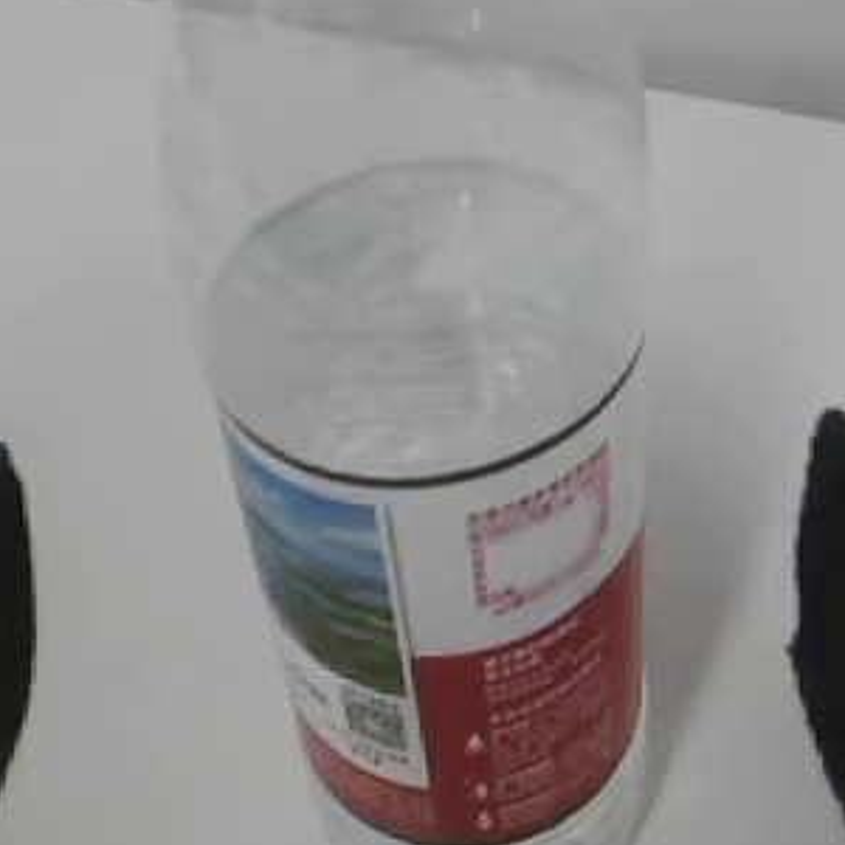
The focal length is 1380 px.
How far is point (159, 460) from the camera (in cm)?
33.9
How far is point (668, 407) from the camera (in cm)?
33.8
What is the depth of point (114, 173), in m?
0.432
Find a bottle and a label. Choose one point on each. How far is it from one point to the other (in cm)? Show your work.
Bottle: pixel (404, 108), depth ~ 15.5 cm
Label: pixel (460, 632), depth ~ 19.2 cm
Difference in the image plane ~ 7.0 cm
Depth difference = 19.2 - 15.5 = 3.7 cm
Distance = sqrt(difference in the image plane**2 + depth difference**2) = sqrt(7.0**2 + 3.7**2) = 7.9 cm
